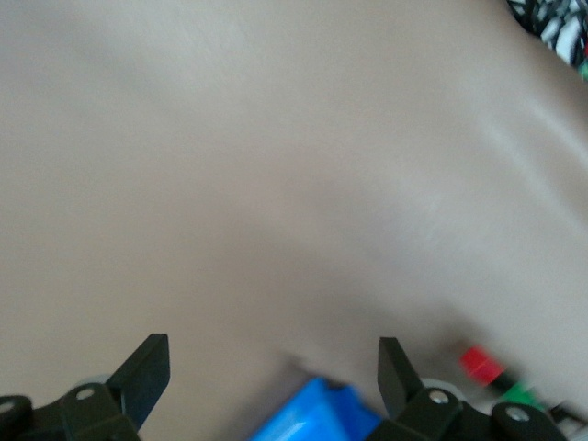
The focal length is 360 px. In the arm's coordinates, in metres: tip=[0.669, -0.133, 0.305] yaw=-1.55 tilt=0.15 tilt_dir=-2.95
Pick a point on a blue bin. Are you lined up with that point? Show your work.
Blue bin: pixel (322, 413)
Where the gripper would land: (282, 216)
Gap right in the picture ~ 0.045 m
Gap up in the picture ~ -0.258 m
Picture right, in the arm's axes = (cos(yaw), sin(yaw)) = (cos(-1.55), sin(-1.55)) = (0.021, -1.000)
Picture up, in the arm's axes = (-sin(yaw), cos(yaw)) = (1.000, 0.021)
Move = gap right * picture right + gap up * picture up = 0.045 * (0.021, -1.000) + (-0.258) * (1.000, 0.021) = (-0.257, -0.050) m
Target = tip + move = (0.669, -0.133) + (-0.257, -0.050) = (0.412, -0.183) m
Distance to move = sqrt((-0.257)**2 + (-0.050)**2) = 0.262 m
Lined up (within 0.02 m)? 0.262 >= 0.02, so no
